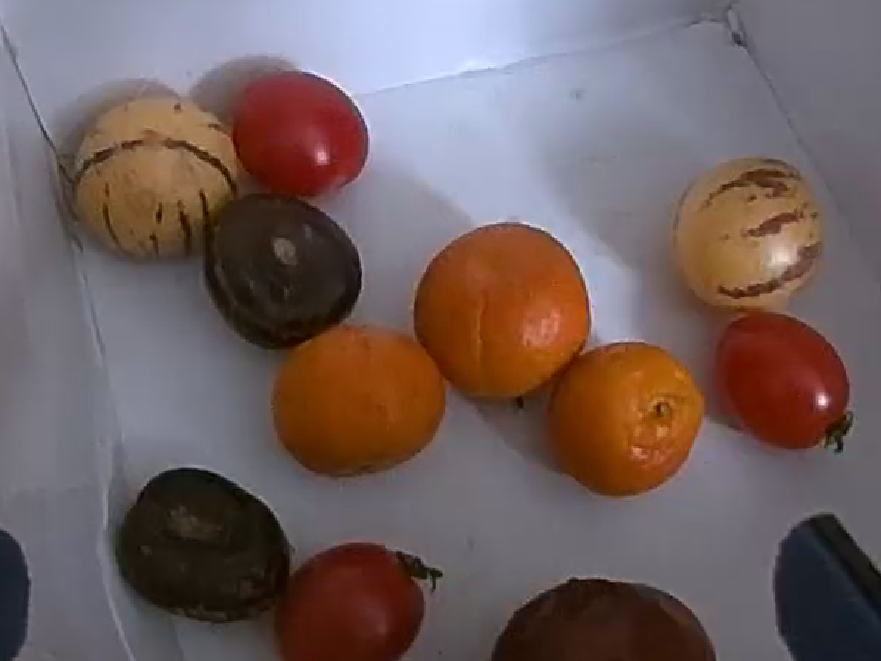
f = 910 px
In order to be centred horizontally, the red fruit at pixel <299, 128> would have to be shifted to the right.
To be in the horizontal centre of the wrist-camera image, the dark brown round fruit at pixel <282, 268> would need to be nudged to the right.
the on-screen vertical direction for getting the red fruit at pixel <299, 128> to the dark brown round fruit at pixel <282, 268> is down
